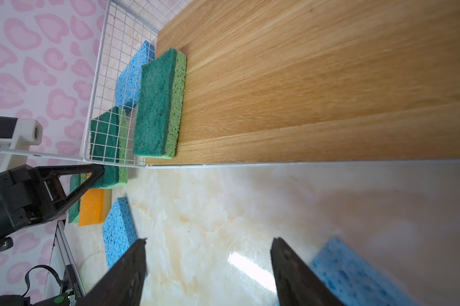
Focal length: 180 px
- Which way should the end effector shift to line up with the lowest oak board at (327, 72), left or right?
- For the lowest oak board at (327, 72), it's right.
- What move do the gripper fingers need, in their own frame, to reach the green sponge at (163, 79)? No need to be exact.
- Should be 2 inches left, 2 inches up and 6 inches forward.
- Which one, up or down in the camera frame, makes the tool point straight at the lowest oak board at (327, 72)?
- Up, as the camera sees it.
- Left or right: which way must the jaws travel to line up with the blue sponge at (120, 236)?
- The blue sponge at (120, 236)? left.
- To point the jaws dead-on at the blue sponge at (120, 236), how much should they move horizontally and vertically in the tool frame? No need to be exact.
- Aligning the claw with the blue sponge at (120, 236) in the end effector's frame takes 5 inches left and 6 inches down.
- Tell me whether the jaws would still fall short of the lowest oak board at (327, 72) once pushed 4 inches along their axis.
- no
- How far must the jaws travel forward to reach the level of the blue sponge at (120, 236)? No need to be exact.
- Something like 5 inches.
